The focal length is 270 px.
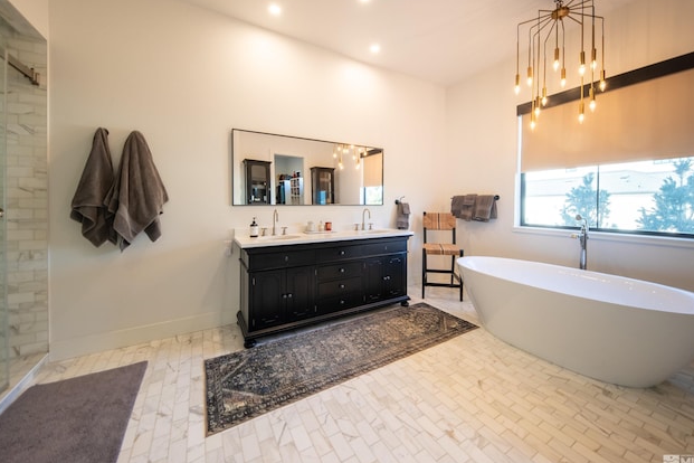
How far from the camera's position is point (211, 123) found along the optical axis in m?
2.51

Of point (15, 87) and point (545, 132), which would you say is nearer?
point (15, 87)

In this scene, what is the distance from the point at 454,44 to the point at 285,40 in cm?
187

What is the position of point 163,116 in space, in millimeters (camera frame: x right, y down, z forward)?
(-1590, -998, 2331)

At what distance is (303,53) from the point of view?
9.60 feet

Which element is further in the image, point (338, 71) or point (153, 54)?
point (338, 71)

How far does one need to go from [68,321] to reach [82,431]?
109 centimetres

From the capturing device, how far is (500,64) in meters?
3.31

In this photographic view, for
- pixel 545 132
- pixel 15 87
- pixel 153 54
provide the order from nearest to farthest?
pixel 15 87
pixel 153 54
pixel 545 132

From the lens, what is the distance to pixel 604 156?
98.0 inches

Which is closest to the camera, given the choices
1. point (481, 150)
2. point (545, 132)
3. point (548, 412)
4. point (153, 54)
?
point (548, 412)

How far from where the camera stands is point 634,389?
1757 millimetres

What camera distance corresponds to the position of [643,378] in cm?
171

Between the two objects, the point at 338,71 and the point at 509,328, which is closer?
the point at 509,328

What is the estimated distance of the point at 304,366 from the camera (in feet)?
6.64

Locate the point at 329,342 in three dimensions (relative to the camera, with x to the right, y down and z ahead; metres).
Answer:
(-0.15, 0.98, 2.35)

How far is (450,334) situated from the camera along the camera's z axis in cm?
248

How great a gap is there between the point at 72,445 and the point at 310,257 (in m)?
1.75

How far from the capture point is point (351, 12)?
2485mm

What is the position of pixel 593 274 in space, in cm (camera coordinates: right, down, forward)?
(218, 38, 231)

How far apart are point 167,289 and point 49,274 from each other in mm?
766

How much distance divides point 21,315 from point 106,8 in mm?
2445

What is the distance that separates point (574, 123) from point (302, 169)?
288 centimetres
